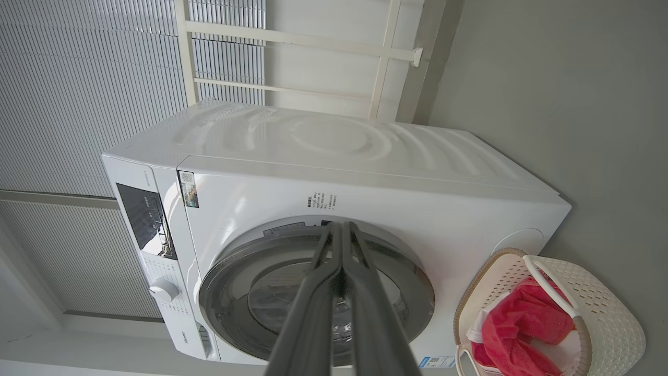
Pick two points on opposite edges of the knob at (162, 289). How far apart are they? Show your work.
Physical span ≈ 5.2 cm
Endpoints: (154, 281), (172, 299)
Apparent span = sqrt((172 - 154)^2 + (299 - 281)^2) = 25 px
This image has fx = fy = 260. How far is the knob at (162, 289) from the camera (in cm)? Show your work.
Distance from the camera = focal length * physical span / apparent span = 260 * 5.2 / 25 = 54.1 cm
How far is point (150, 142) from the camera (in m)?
0.442
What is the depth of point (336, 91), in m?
1.113
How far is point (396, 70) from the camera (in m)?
1.084
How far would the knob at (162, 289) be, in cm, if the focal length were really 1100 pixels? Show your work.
Distance from the camera = focal length * physical span / apparent span = 1100 * 5.2 / 25 = 228.8 cm
